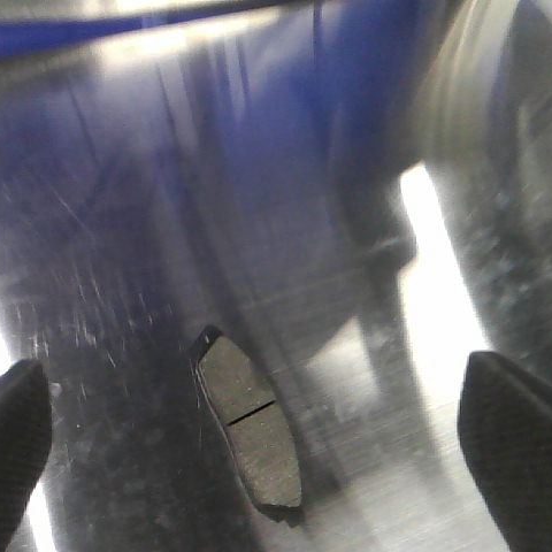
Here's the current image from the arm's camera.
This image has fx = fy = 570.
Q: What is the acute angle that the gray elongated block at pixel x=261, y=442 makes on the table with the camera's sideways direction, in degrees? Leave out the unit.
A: 64
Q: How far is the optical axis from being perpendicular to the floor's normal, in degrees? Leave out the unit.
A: 63
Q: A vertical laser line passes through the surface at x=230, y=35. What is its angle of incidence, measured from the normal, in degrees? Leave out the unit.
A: 0
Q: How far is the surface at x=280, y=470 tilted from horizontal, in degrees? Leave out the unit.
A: 2
